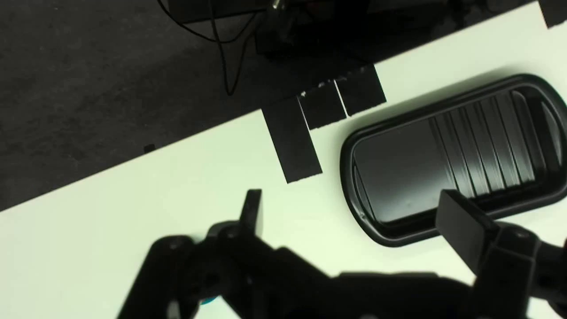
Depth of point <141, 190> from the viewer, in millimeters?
477 mm

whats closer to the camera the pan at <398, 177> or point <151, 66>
The pan at <398, 177>

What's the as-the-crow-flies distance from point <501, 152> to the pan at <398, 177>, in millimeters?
119 mm

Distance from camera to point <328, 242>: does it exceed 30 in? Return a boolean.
False

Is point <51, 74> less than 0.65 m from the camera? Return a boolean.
False

